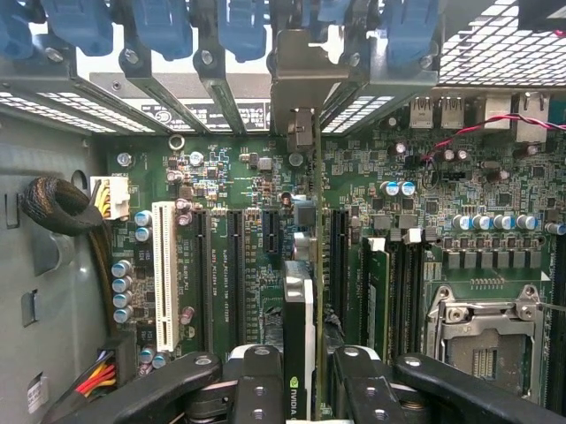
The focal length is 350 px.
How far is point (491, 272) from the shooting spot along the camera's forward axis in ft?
0.711

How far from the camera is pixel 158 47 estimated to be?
8.6 cm

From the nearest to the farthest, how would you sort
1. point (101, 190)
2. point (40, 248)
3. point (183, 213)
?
point (40, 248) < point (101, 190) < point (183, 213)

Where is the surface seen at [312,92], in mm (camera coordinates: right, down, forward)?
(10, -40, 111)

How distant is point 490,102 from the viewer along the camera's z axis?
0.591 feet

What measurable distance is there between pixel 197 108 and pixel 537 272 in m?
0.234

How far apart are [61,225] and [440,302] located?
0.688 feet

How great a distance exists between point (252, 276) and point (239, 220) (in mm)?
35

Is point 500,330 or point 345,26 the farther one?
point 500,330

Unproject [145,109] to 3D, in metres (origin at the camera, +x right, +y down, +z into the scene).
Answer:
(-0.079, -0.062, 0.201)

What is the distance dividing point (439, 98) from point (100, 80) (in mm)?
167

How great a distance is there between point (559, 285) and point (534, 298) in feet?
0.059

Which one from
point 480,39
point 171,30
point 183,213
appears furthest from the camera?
point 183,213

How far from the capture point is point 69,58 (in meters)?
0.093

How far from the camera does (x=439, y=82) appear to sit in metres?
0.167

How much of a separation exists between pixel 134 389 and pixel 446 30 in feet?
0.442

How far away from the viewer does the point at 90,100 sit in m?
0.119

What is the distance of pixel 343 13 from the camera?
3.50 inches

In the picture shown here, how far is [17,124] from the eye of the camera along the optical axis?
140 mm

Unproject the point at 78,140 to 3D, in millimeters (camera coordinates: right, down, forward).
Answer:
(-109, -41, 185)

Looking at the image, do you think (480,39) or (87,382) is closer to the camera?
(480,39)

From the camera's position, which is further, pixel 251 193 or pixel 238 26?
pixel 251 193

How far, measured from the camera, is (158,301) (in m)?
0.199
